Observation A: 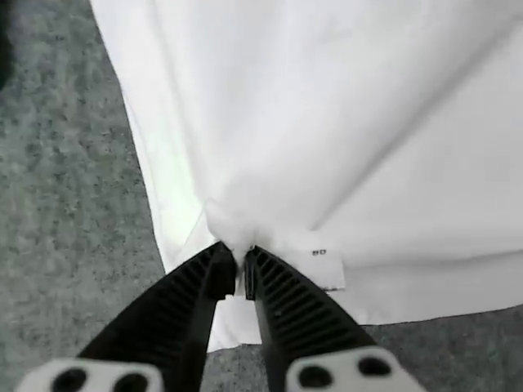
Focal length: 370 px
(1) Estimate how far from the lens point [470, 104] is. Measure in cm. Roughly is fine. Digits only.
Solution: 13
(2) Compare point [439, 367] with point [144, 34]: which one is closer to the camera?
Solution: point [144, 34]
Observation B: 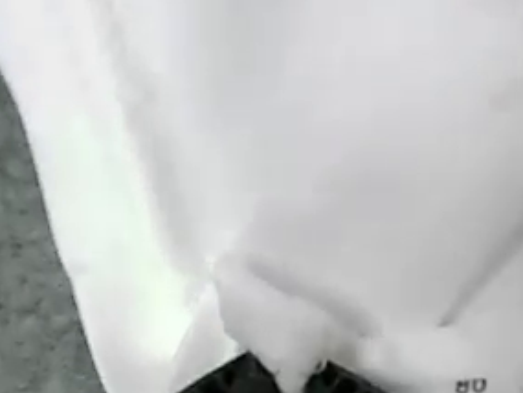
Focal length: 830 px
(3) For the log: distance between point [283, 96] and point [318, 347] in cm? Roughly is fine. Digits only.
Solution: 4
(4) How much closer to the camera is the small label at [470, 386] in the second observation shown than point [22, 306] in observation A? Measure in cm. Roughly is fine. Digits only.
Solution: 3
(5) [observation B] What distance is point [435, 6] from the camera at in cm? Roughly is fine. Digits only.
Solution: 12
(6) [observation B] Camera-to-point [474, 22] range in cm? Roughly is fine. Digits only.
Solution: 12
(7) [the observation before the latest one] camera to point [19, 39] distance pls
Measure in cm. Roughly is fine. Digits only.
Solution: 14
